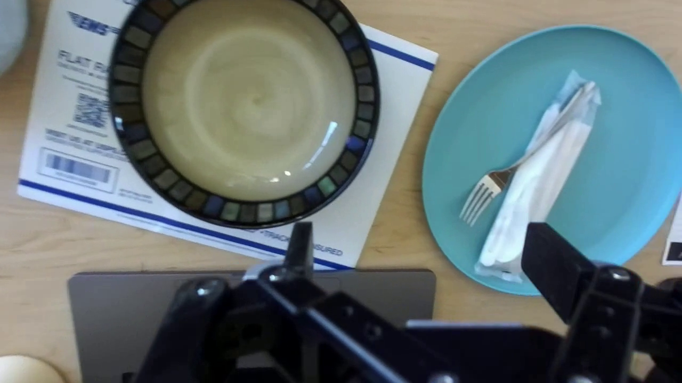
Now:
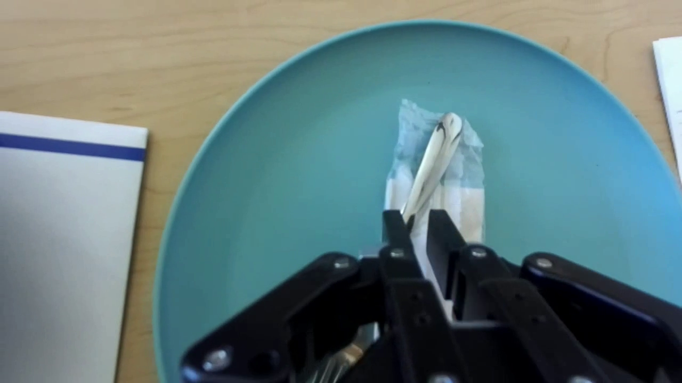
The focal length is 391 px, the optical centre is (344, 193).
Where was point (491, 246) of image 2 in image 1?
[581, 156]
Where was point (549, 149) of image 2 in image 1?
[633, 113]
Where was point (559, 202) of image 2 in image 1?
[625, 143]
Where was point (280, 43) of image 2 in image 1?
[517, 18]
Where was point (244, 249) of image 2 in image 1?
[468, 127]
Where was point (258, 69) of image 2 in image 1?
[500, 31]
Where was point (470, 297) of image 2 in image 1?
on the gripper
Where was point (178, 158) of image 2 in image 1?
[448, 73]
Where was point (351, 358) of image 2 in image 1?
[502, 189]
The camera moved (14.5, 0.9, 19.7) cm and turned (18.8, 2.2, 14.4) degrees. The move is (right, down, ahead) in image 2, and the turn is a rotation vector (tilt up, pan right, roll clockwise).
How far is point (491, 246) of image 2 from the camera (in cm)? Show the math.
Match in image 1: (581, 156)
Lens distortion: small
Without the rotation = (581, 156) rotated by (-18.8, -2.2, -14.4) degrees = (560, 228)
Shift in x = 560 - 491 = 69 px
Pixels from centre = 560 - 344 = 216 px
Depth = (focal length * move right - pixels from centre * move ahead) / shift = (391 * 14.5 - 216 * 19.7) / 69 = (5669.5 - 4255.2) / 69 = 1414.3 / 69 = 20.5 cm
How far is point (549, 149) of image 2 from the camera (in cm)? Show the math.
Match in image 1: (633, 113)
Lens distortion: small
Without the rotation = (633, 113) rotated by (-18.8, -2.2, -14.4) degrees = (588, 178)
Shift in x = 588 - 549 = 39 px
Pixels from centre = 588 - 344 = 244 px
Depth = (focal length * move right - pixels from centre * move ahead) / shift = (391 * 14.5 - 244 * 19.7) / 39 = (5669.5 - 4806.8) / 39 = 862.7 / 39 = 22.1 cm
